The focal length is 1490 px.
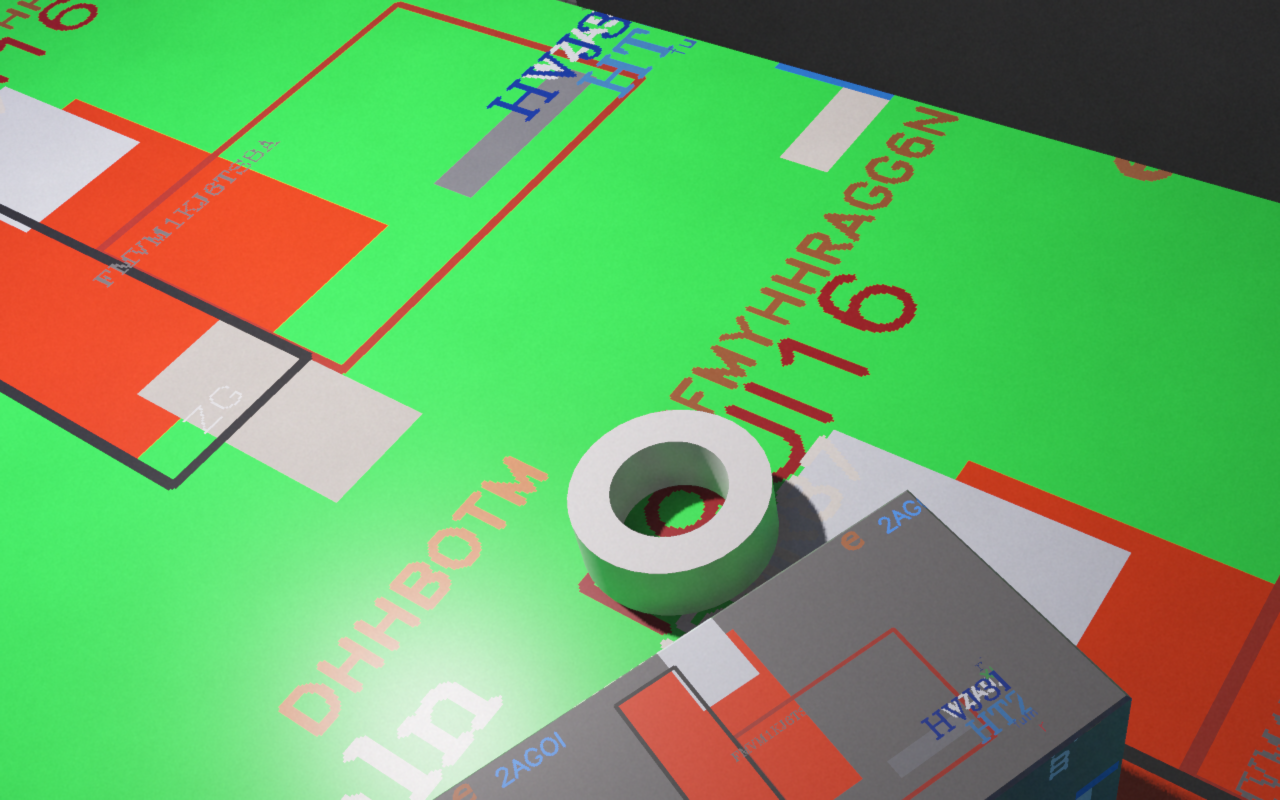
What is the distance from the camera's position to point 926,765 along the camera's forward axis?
0.273m

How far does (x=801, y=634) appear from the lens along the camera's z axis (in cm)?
29.6

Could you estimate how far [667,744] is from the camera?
0.934 ft

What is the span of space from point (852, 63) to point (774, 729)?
75.2 cm

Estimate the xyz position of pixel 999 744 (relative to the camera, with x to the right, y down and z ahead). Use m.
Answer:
(0.066, 0.063, 0.274)

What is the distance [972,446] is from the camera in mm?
408

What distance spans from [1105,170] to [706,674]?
258 mm

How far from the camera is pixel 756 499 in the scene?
38.4cm

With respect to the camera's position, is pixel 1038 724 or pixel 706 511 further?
pixel 706 511

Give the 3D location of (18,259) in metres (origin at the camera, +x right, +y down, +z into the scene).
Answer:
(-0.223, -0.050, 0.534)

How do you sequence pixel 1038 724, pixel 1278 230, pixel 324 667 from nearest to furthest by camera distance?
pixel 1038 724 < pixel 324 667 < pixel 1278 230

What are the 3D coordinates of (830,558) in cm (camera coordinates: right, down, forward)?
(3.9, 3.3, 30.7)

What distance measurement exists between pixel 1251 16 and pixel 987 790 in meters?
0.631

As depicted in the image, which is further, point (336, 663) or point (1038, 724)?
point (336, 663)

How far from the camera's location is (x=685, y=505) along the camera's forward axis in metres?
0.411

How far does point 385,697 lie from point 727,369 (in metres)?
0.138

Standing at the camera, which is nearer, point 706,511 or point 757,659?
point 757,659

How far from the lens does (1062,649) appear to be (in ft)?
0.933

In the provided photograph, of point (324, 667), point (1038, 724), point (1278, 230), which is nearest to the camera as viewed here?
point (1038, 724)

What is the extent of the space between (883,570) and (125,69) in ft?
1.425

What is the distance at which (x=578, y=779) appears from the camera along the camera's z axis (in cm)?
28.3

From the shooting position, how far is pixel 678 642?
0.983 feet
